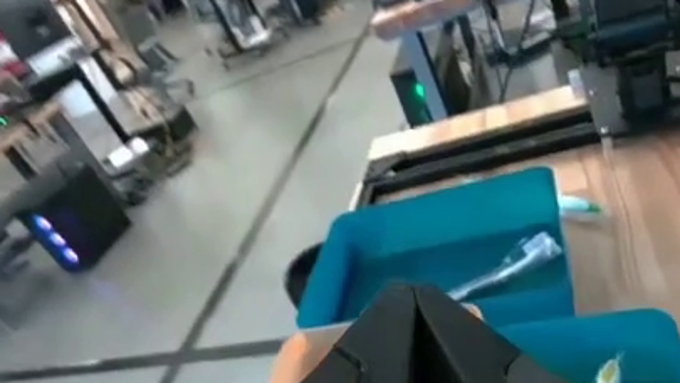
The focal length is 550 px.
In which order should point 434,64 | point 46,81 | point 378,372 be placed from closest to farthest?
point 378,372 < point 434,64 < point 46,81

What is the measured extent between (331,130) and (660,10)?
2.986 meters

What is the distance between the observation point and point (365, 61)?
173.20 inches

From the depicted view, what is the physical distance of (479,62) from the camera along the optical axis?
2.640m

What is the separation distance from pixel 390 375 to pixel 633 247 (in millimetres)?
512

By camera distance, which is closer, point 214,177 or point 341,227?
point 341,227

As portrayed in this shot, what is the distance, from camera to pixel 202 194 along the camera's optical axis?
358.0 centimetres

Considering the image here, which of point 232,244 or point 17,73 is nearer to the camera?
point 232,244

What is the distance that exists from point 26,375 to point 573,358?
2.882m

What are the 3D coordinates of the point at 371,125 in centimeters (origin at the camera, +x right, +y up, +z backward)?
(19.8, 39.9, -332.8)

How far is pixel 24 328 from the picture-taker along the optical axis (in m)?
3.038

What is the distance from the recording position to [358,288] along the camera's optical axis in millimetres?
620

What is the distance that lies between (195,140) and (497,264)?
4.314 metres

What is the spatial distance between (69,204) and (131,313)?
1007 millimetres

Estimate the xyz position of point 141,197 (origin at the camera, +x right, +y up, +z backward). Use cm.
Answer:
(-144.8, -4.8, -404.2)

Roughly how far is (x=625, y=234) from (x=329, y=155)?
8.940 ft

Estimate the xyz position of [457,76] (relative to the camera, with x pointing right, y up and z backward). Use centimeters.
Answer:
(45.7, 44.3, -210.9)

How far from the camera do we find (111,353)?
95.85 inches

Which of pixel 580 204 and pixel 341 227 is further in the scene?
pixel 341 227

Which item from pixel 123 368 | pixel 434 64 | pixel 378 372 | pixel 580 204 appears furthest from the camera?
pixel 123 368

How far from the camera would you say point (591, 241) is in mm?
529

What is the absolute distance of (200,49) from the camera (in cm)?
628.7

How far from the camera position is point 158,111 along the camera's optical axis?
486.5 cm
